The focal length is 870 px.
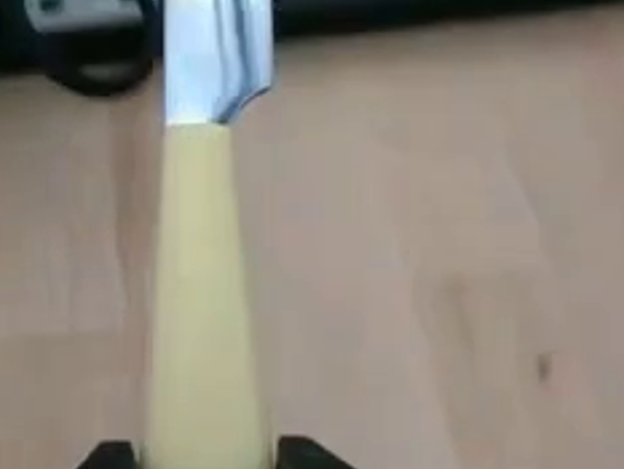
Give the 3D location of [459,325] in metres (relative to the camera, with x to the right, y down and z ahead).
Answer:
(0.043, 0.028, 0.280)

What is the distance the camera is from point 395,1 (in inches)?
13.30

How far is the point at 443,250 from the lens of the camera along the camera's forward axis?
29.4cm

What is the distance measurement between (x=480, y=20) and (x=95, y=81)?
0.145 metres

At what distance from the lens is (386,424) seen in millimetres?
259

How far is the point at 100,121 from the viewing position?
0.311m

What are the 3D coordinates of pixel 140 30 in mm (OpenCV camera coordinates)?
(-63, -74, 317)

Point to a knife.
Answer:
(196,242)

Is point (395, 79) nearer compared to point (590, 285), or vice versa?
point (590, 285)

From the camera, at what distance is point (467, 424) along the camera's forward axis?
0.262m

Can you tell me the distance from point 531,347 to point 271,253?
0.083 metres

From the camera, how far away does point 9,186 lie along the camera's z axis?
11.51 inches

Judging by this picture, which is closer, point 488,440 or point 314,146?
point 488,440

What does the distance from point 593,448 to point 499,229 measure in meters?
0.075

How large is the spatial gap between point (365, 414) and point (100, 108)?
146 mm

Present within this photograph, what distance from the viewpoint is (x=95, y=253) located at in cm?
28.1

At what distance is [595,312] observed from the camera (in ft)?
0.942
